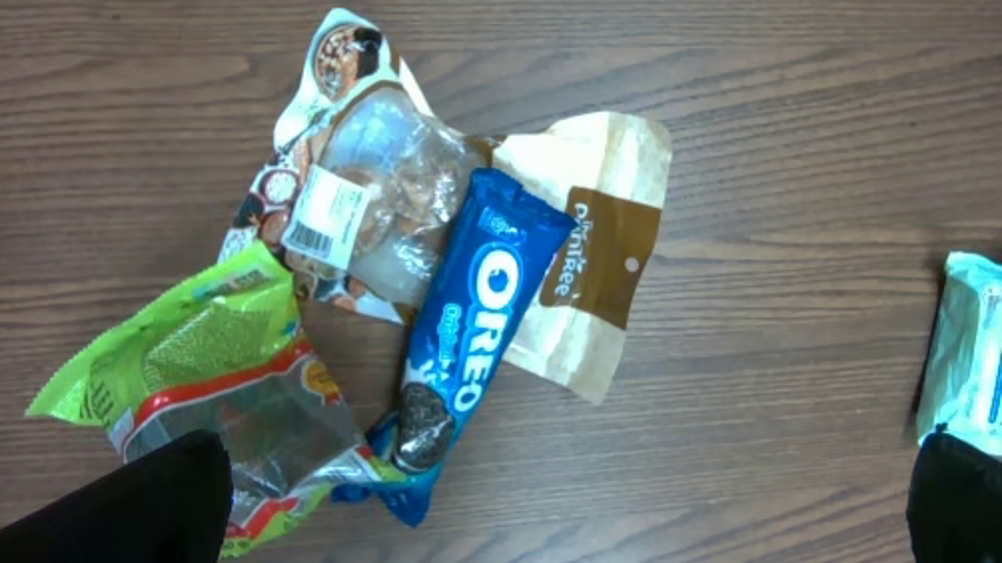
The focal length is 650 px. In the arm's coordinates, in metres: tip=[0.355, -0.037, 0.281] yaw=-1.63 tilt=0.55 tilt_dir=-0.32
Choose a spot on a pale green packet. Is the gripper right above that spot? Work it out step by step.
Pale green packet: pixel (1001, 318)
Spot straight below the gripper: (484, 341)
Offset right in the picture ≈ 0.317 m
Offset up in the picture ≈ 0.012 m
Picture right, in the arm's axes = (cos(yaw), sin(yaw)) = (cos(-1.63), sin(-1.63)) = (-0.059, -0.998)
Picture up, in the arm's axes = (-sin(yaw), cos(yaw)) = (0.998, -0.059)
Move = offset right × picture right + offset up × picture up = 0.317 × (-0.059, -0.998) + 0.012 × (0.998, -0.059) = (-0.007, -0.317) m
New position = tip + move = (0.355, -0.037) + (-0.007, -0.317) = (0.348, -0.354) m
Distance to move = √((-0.007)² + (-0.317)²) = 0.317 m
Lined up (within 0.02 m)? 0.317 ≥ 0.02, so no
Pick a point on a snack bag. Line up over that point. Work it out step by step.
Snack bag: pixel (206, 366)
Spot straight below the gripper: (484, 341)
Offset right in the picture ≈ -0.133 m
Offset up in the picture ≈ -0.013 m
Picture right, in the arm's axes = (cos(yaw), sin(yaw)) = (cos(-1.63), sin(-1.63)) = (-0.059, -0.998)
Picture up, in the arm's axes = (-sin(yaw), cos(yaw)) = (0.998, -0.059)
Move = offset right × picture right + offset up × picture up = -0.133 × (-0.059, -0.998) + (-0.013) × (0.998, -0.059) = (-0.005, 0.134) m
New position = tip + move = (0.355, -0.037) + (-0.005, 0.134) = (0.350, 0.097) m
Distance to move = √((-0.005)² + 0.134²) = 0.134 m
Already lined up (within 0.02 m)? 0.134 ≥ 0.02, so no
